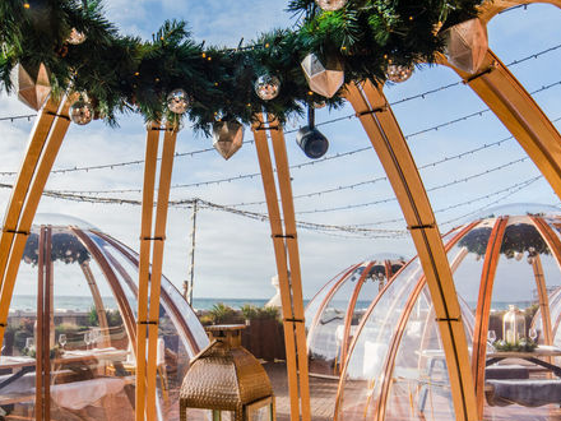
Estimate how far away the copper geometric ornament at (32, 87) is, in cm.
176.5
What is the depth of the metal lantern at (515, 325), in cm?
508.2
